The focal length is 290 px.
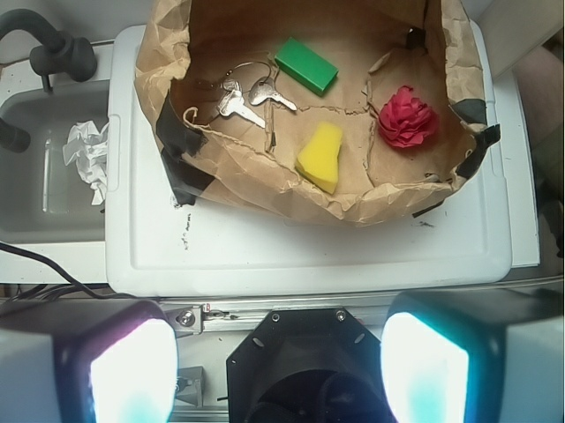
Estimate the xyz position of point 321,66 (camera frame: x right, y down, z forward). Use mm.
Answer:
(53, -149, 285)

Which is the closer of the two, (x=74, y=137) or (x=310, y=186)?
(x=310, y=186)

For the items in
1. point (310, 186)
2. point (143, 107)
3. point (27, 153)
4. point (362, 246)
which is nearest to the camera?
point (310, 186)

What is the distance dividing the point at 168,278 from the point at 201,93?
0.625 ft

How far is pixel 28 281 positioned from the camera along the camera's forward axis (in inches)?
11.81

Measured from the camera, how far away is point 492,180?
11.13 inches

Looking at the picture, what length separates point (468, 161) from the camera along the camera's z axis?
16.6 cm

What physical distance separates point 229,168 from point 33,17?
10.31 inches

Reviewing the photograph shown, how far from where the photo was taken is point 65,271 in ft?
0.984

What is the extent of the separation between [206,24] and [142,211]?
192 mm

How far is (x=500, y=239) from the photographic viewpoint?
276 mm

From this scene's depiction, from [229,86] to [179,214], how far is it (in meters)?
0.140

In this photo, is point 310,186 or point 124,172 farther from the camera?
point 124,172

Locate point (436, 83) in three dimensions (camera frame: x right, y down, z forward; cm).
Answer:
(16.7, -13.2, 27.8)

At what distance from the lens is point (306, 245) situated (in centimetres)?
28.4

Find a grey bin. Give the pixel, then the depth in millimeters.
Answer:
[34, 175], 355 millimeters

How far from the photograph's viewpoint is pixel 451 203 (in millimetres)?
282

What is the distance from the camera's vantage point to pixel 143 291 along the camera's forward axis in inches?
11.23
